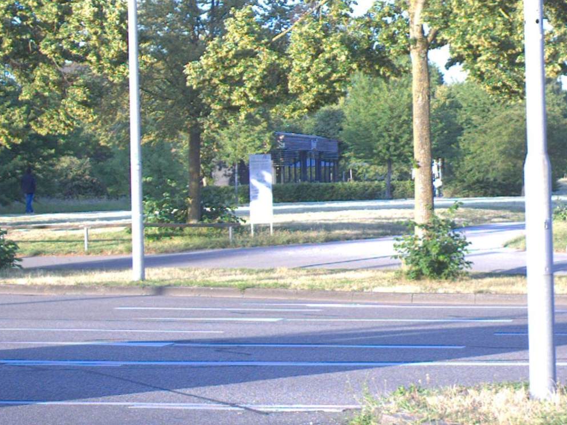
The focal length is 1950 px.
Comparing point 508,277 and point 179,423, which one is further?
point 508,277

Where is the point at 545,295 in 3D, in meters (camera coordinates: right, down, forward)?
(3.71, 1.18, 27.62)

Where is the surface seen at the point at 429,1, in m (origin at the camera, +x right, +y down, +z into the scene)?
(2.34, -3.35, 31.18)

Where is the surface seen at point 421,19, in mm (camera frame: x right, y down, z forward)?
(2267, -3158, 32067)

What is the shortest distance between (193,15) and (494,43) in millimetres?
15057

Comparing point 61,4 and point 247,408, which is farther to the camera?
point 61,4

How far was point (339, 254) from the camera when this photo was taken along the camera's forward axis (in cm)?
3947

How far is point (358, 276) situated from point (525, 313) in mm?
8327

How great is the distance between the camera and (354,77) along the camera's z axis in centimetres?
3147

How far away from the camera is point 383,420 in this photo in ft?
38.8

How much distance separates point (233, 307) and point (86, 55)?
386 inches

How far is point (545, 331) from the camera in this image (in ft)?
71.6

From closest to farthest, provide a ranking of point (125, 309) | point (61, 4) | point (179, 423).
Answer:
point (179, 423) < point (125, 309) < point (61, 4)

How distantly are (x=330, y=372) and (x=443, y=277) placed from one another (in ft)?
45.7

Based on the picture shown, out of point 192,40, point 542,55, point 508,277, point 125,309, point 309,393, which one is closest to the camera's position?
point 309,393

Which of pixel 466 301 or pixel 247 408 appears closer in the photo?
pixel 247 408

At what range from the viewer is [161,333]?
22.0 meters

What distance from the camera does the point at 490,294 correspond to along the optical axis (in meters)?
28.0

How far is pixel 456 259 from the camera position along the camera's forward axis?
99.7ft

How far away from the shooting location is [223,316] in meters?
25.3

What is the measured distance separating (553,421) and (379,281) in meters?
20.9

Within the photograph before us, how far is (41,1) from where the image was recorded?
3490 cm

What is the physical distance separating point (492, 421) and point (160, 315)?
1459 cm
